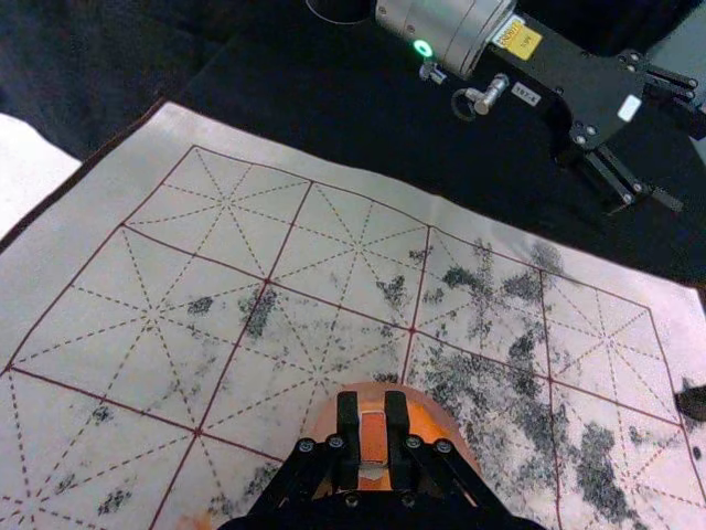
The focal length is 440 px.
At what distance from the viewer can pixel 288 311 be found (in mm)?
269

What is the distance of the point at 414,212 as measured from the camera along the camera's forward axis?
352mm

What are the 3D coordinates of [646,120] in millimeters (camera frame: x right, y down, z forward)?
(402, -196, 584)

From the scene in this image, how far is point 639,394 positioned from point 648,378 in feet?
0.064

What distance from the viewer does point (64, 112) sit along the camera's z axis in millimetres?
894

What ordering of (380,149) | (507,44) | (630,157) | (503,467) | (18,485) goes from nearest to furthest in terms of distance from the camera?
(18,485), (503,467), (507,44), (380,149), (630,157)

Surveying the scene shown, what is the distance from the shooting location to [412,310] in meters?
0.292

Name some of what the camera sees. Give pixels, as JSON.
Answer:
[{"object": "small block", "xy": [374, 438]}]

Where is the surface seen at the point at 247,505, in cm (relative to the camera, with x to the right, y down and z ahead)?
(-4.8, 11.2, 20.2)

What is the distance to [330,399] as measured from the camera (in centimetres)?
24.2

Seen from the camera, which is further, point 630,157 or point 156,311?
point 630,157

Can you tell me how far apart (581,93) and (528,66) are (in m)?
0.035

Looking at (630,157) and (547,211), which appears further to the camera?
(630,157)

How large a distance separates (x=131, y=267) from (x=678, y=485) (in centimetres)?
35.7

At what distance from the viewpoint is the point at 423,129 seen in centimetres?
42.9

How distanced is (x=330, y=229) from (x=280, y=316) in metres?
0.083

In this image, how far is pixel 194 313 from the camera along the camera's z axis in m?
0.253

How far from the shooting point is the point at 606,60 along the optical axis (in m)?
0.264
